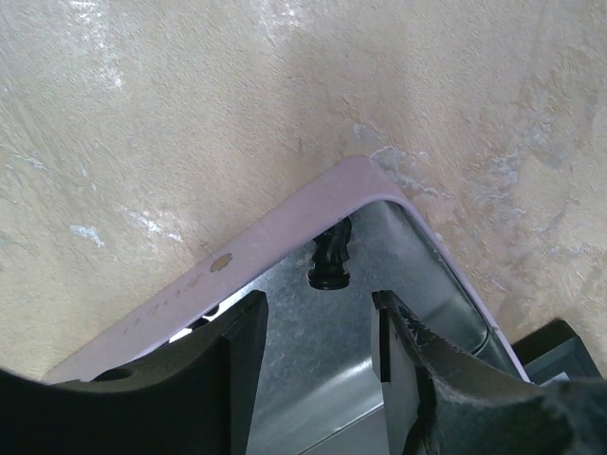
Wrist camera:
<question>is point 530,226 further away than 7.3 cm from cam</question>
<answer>yes</answer>
